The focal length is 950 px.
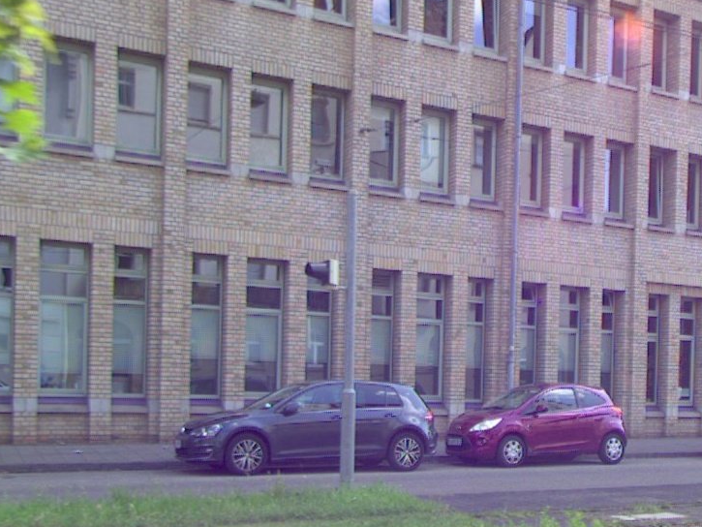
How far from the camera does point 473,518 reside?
8980 millimetres

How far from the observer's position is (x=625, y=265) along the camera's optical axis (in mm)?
23165

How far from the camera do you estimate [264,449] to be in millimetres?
14721

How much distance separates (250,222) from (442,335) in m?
4.90

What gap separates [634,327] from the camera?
2304cm

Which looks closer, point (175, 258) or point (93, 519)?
point (93, 519)

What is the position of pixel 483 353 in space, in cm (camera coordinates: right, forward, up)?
(304, 2161, -194)

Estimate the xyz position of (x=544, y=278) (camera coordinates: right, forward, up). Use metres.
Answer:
(4.60, 22.33, -0.32)

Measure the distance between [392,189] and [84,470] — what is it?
9.51m

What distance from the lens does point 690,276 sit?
78.7ft

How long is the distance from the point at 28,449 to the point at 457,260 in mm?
9739

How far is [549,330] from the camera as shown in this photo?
22.2m

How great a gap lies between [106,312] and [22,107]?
17.1m

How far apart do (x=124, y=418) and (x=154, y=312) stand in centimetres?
202

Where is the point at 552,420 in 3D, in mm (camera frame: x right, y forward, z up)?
(3659, 16865, -2714)

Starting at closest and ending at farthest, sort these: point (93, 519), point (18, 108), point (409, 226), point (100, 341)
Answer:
1. point (18, 108)
2. point (93, 519)
3. point (100, 341)
4. point (409, 226)

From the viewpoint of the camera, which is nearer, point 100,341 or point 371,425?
point 371,425

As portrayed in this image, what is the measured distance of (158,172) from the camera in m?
19.0

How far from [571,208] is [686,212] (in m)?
7.77

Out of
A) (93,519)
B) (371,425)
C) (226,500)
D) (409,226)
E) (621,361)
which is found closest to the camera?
(93,519)

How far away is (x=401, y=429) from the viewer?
1552cm

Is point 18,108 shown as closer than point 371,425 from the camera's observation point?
Yes

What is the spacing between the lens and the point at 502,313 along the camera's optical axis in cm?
2164
